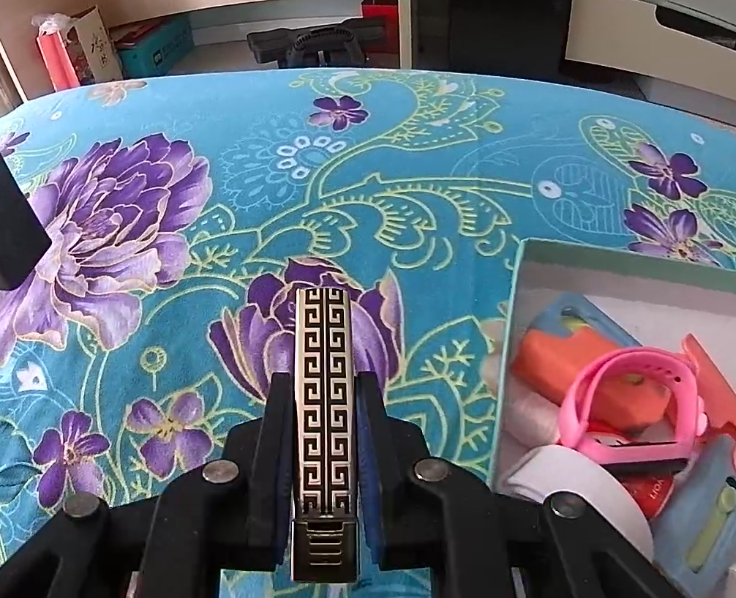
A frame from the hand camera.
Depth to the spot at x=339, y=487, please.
About 9.9 centimeters
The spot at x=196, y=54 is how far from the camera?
About 142.4 centimeters
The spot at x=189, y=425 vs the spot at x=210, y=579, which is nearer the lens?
The spot at x=210, y=579
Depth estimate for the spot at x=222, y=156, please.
About 28.8 centimeters
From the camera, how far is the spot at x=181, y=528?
About 6.2 centimeters
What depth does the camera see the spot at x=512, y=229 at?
About 23.8 centimeters
